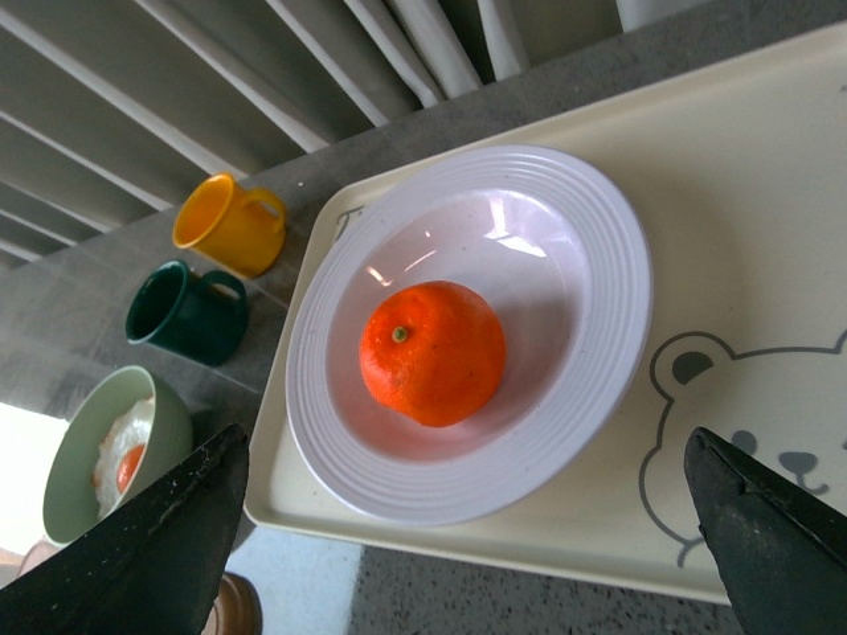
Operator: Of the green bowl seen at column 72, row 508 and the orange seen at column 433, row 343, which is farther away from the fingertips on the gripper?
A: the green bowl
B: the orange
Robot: A
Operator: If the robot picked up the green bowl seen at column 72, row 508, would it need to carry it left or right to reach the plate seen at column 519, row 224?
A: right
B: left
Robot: A
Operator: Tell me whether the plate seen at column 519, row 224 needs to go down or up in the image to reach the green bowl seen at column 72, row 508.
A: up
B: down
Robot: B
